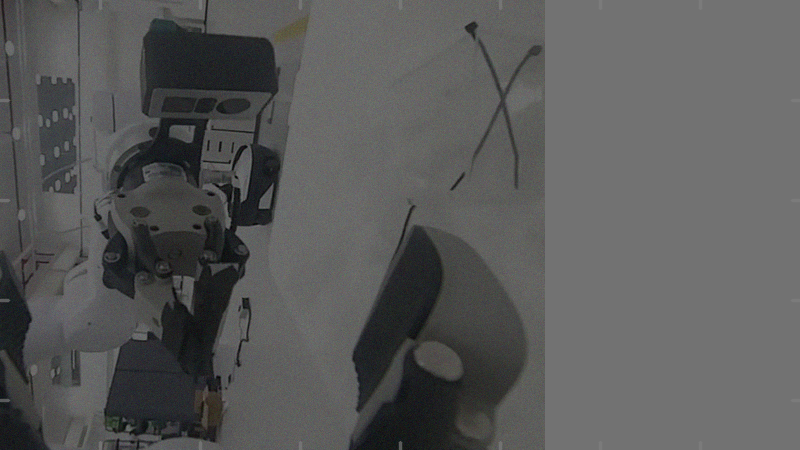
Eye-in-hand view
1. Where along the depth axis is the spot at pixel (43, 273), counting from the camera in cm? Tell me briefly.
It's 848 centimetres away.
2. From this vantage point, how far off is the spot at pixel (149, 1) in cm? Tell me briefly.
The depth is 699 centimetres.
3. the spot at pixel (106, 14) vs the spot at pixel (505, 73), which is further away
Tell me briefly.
The spot at pixel (106, 14).
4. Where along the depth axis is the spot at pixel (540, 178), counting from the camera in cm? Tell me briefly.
Roughly 25 centimetres from the viewpoint.
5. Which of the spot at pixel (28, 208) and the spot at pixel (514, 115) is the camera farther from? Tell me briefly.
My answer is the spot at pixel (28, 208).
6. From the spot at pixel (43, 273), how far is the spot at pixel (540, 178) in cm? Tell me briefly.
Roughly 1011 centimetres in a straight line.
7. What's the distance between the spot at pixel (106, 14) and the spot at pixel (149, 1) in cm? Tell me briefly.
Estimated: 90 centimetres.
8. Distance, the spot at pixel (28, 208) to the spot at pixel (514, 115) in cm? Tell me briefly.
996 centimetres or so.
